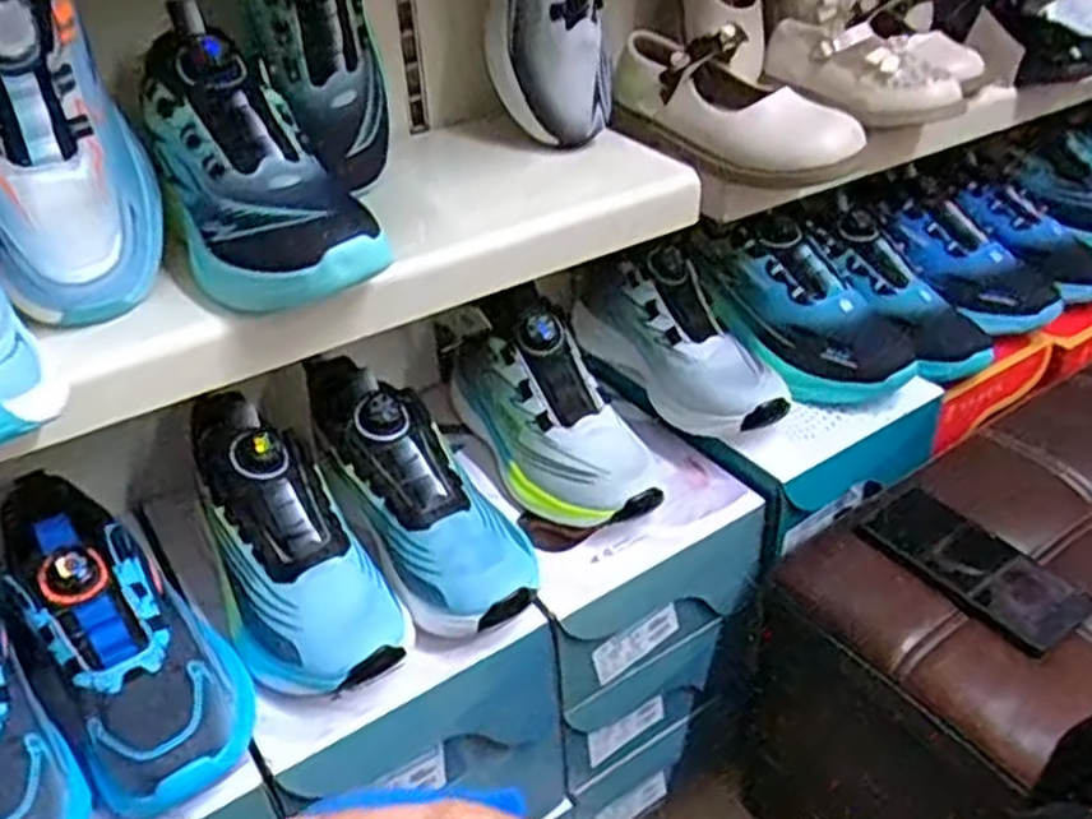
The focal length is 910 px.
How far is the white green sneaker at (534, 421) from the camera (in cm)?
75.3
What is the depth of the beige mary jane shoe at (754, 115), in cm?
70.1
